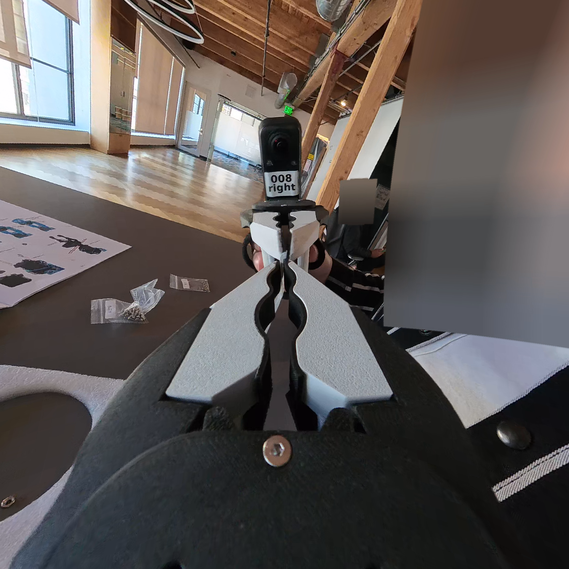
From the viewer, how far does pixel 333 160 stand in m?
2.345

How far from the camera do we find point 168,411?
0.061 m

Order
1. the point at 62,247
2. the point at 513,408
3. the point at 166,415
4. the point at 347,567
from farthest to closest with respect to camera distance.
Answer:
1. the point at 62,247
2. the point at 513,408
3. the point at 166,415
4. the point at 347,567

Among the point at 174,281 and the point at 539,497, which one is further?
the point at 174,281

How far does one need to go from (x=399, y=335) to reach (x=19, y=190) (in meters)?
0.723

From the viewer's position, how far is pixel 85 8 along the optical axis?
4.039 m

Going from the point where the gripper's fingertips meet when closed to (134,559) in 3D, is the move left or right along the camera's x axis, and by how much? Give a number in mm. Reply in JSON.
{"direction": "left", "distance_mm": 23}

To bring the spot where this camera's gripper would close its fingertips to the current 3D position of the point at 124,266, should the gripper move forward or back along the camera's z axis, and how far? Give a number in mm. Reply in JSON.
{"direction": "forward", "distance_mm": 236}

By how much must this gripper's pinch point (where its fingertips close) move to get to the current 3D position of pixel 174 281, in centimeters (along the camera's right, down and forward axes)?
(-18.5, 1.0, 25.1)

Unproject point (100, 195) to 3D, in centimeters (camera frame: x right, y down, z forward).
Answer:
(-245.7, -119.6, 319.4)

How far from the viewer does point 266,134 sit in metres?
0.242

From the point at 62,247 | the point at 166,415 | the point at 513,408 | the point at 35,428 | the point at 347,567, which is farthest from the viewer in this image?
the point at 62,247

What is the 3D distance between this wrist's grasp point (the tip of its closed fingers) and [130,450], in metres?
0.117

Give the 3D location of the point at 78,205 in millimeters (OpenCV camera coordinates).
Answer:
(-437, -168, 507)

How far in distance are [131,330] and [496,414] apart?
35.7cm

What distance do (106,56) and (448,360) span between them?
6835 mm

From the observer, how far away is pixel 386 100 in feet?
15.384

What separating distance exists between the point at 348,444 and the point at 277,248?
5.09 inches

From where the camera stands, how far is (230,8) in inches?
182.81

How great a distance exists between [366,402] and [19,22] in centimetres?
605.0

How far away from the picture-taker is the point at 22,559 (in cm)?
4.1

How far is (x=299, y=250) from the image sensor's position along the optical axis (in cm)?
16.7

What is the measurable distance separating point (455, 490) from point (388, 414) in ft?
0.056

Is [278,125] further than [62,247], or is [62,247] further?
[62,247]

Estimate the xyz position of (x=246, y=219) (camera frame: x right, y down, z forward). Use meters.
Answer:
(-0.036, -0.061, 0.224)

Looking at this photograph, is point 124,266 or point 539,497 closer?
point 539,497

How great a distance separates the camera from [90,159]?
4334 mm
